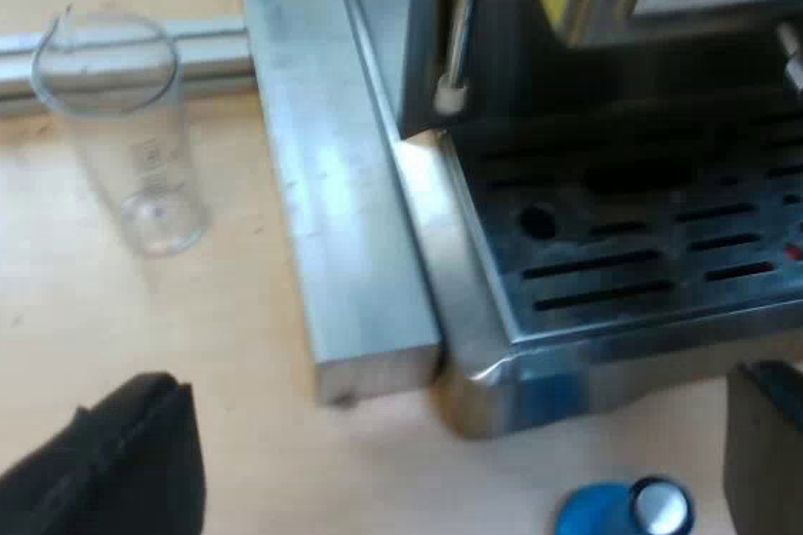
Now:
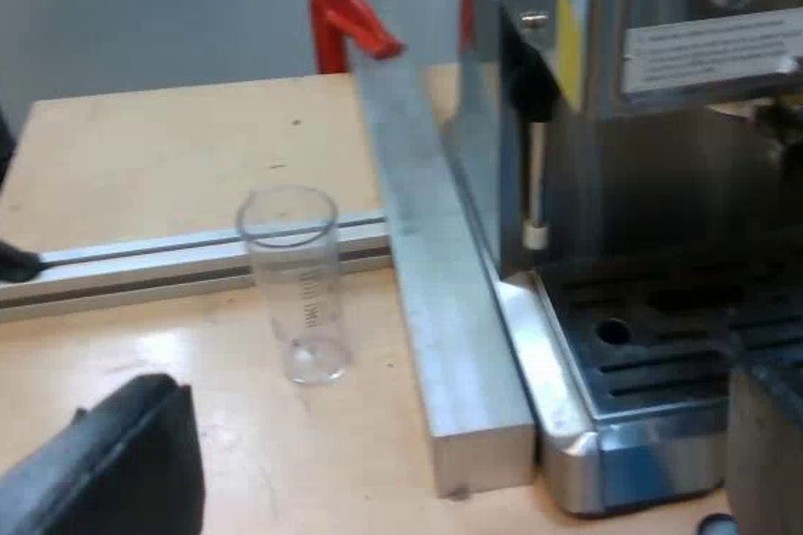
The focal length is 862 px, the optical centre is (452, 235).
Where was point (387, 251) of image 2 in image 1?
[250, 74]
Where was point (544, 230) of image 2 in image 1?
[463, 90]
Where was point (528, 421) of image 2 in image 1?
[431, 338]
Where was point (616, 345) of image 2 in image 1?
[542, 242]
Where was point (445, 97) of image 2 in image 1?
out of view
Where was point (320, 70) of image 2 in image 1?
out of view
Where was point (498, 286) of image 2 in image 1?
[397, 148]
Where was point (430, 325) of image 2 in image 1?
[311, 203]
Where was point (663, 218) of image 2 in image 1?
[609, 74]
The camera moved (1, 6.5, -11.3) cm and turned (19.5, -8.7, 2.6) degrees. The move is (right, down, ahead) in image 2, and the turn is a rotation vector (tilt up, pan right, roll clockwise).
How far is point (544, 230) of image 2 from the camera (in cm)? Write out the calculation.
Same point in image 1: (463, 90)
Lens distortion: small
Corrected for the turn = (463, 90) rotated by (-19.5, 8.7, -2.6) degrees = (597, 383)
Disparity in y = 383 - 230 = 153 px
Pixels from centre = 383 - 235 = 148 px
Depth = (focal length * move down - pixels from centre * move ahead) / disparity = (862 * 6.5 - 148 * (-11.3)) / 153 = (5603 - (-1672.4)) / 153 = 7275.4 / 153 = 47.6 cm
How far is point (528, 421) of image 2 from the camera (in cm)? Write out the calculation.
Same point in image 1: (431, 338)
Lens distortion: small
Corrected for the turn = (431, 338) rotated by (-19.5, 8.7, -2.6) degrees = (581, 662)
Disparity in y = 662 - 421 = 241 px
Pixels from centre = 662 - 235 = 427 px
Depth = (focal length * move down - pixels from centre * move ahead) / disparity = (862 * 6.5 - 427 * (-11.3)) / 241 = (5603 - (-4825.1)) / 241 = 10428.1 / 241 = 43.3 cm
